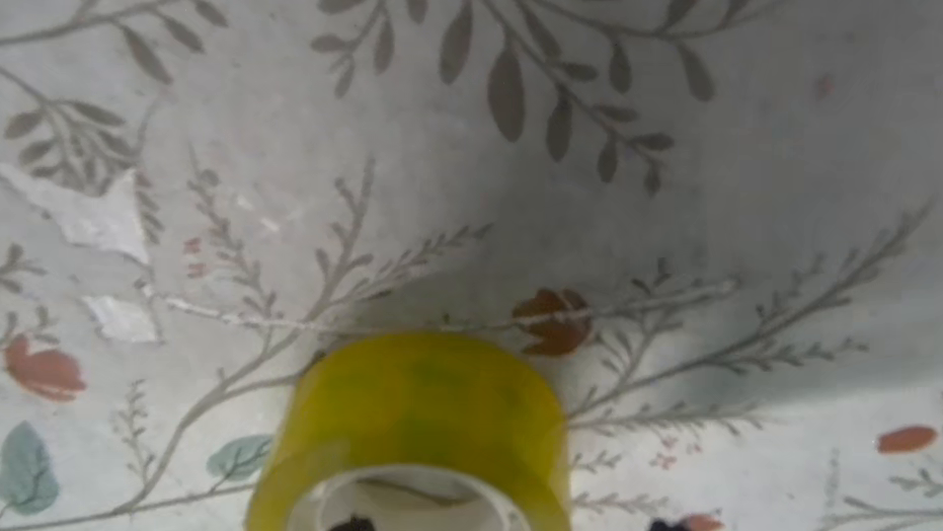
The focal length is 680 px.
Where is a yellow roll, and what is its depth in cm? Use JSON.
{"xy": [419, 444], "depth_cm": 9.3}
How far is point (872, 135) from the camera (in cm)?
8.7
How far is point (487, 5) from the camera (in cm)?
8.1
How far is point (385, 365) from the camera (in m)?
0.101
